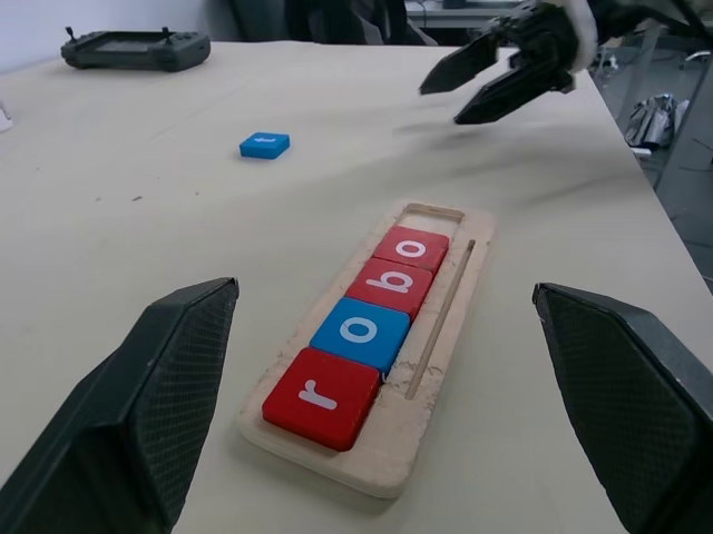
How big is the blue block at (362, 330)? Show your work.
True size: about 3.5 cm
Edges: (326, 317), (401, 346)
Size in pixels = sqrt((401 - 326)^2 + (346 - 317)^2) = 80 px
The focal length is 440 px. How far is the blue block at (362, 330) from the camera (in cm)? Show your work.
Depth = focal length * true size / size in pixels = 440 * 3.5 / 80 = 19.2 cm
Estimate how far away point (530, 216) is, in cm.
28.4
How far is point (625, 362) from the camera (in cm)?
7.1
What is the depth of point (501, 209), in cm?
29.1
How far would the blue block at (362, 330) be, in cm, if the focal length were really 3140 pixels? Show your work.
Depth = focal length * true size / size in pixels = 3140 * 3.5 / 80 = 137.4 cm
